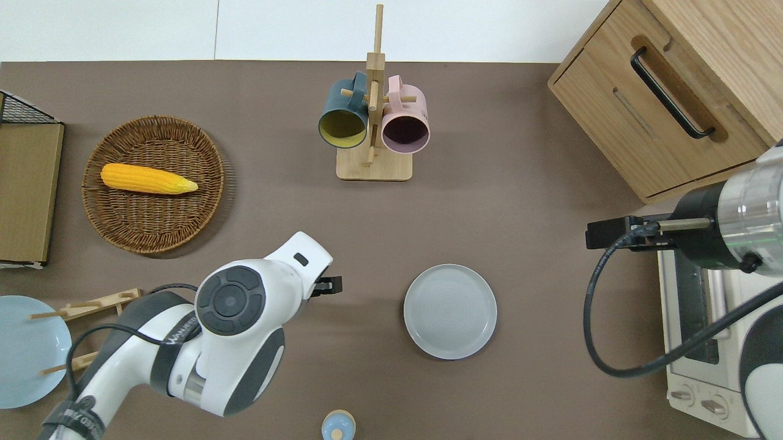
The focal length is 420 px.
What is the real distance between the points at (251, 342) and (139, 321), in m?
0.13
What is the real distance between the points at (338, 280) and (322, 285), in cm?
5.0
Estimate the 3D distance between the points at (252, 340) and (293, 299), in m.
0.10
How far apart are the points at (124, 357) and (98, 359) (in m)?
0.02
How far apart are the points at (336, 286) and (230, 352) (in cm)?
26.9
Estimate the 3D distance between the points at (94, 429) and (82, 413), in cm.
2.4
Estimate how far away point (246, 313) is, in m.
0.42
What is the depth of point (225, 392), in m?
0.44
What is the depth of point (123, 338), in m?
0.45
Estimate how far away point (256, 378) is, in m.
0.46
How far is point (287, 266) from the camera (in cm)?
54.9
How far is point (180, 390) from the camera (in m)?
0.45
